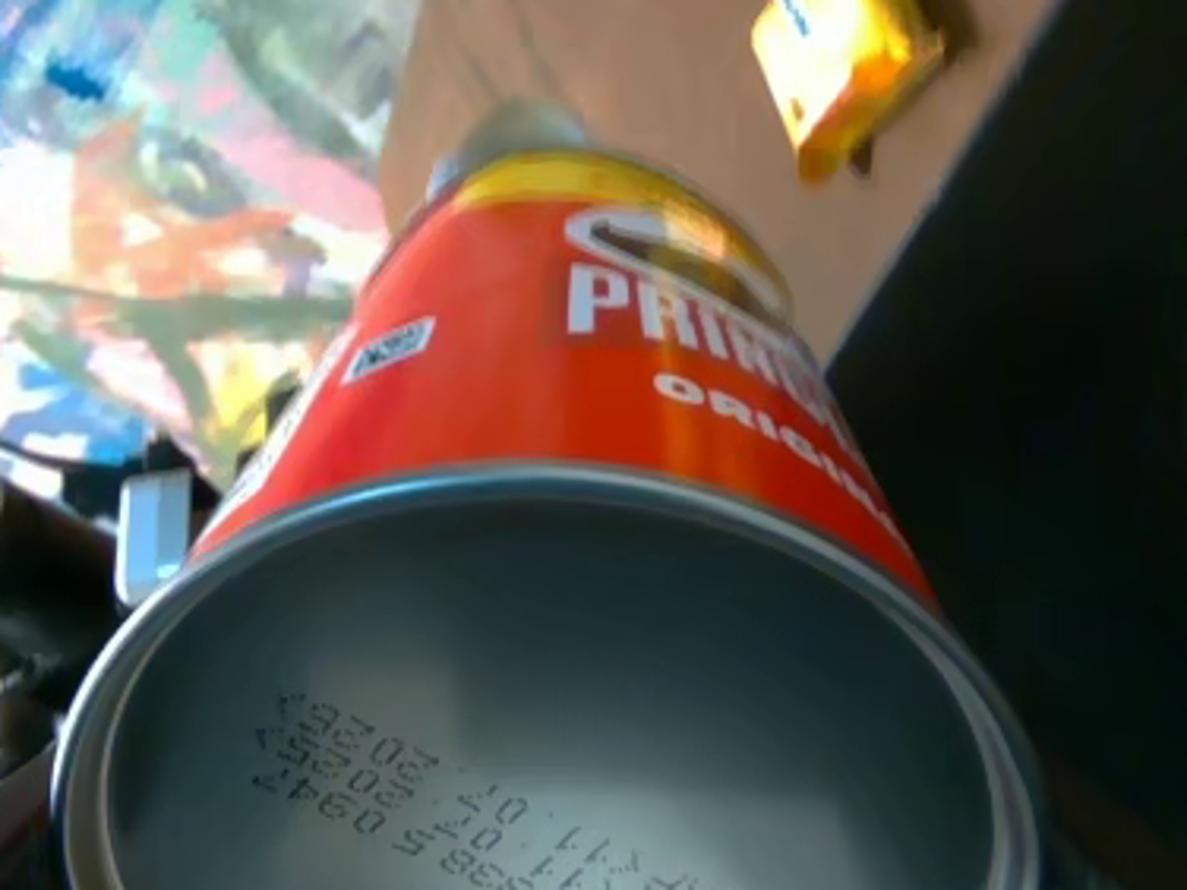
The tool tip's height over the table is 7 in.
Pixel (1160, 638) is 0 in above the table.
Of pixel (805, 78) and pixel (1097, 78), pixel (1097, 78) is higher.
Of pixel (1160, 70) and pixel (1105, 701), pixel (1105, 701) is lower.
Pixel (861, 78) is 1 in above the table.
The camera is 9 in above the table.
